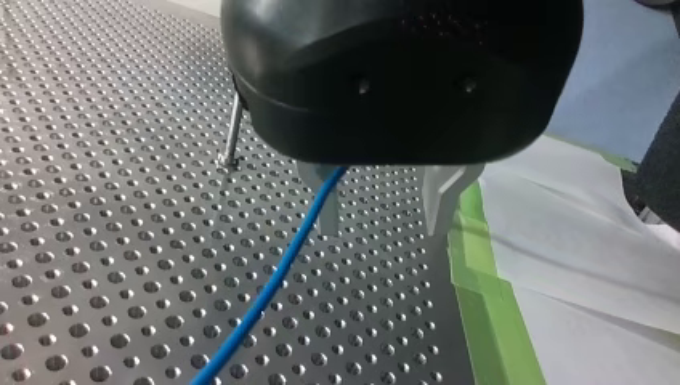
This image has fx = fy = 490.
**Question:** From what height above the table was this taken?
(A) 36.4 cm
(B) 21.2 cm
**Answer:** (B)

